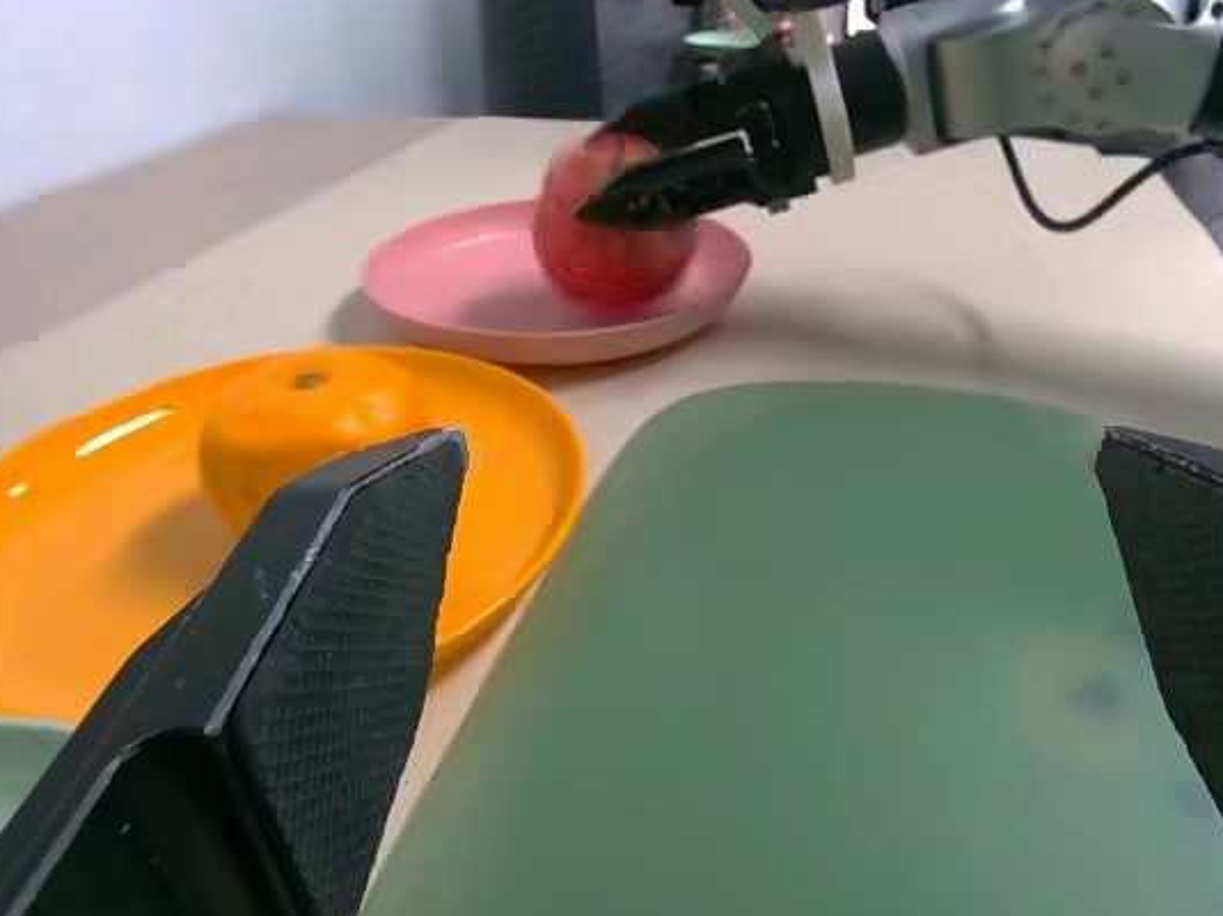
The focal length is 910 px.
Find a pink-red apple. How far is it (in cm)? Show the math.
Position in the image: (619, 241)
Endpoints: (565, 141), (645, 301)
Span in the image = sqrt((645 - 565)^2 + (301 - 141)^2) = 179 px
True span ≈ 8.2 cm
Depth = focal length * true span / span in the image = 910 * 8.2 / 179 = 41.7 cm
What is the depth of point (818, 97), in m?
0.36
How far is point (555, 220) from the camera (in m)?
0.40
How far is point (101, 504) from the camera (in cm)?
31.3
